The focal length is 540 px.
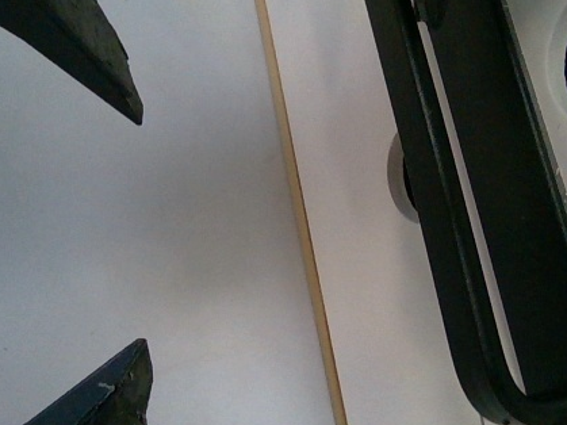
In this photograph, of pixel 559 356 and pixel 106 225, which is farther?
pixel 106 225

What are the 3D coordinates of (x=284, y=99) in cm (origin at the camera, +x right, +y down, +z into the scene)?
(0.1, -6.6, 31.9)

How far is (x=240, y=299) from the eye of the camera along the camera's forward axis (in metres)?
0.284

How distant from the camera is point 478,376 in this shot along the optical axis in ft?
0.421

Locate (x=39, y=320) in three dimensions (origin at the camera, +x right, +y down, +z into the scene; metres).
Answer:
(-0.109, 0.048, 0.246)

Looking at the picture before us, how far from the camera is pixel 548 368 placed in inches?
5.19

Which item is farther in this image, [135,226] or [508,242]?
[135,226]

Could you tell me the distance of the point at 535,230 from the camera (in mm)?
141

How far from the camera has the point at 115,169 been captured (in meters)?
0.282

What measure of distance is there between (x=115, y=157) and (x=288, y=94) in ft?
0.331

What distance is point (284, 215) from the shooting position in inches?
12.19

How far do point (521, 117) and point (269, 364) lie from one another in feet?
0.599

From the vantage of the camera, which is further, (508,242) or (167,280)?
(167,280)

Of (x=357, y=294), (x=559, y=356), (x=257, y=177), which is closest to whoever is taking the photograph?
(x=559, y=356)

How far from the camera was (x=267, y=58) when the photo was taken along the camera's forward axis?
33.7 centimetres

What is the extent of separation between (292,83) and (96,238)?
13.4 cm

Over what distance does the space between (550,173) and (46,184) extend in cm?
22.4

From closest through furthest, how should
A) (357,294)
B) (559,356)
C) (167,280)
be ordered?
(559,356)
(357,294)
(167,280)

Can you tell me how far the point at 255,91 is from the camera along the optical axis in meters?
0.329

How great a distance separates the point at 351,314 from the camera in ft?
0.840

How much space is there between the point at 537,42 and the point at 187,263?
0.193 meters

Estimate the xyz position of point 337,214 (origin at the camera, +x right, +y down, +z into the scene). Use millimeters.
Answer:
(27, 1, 264)
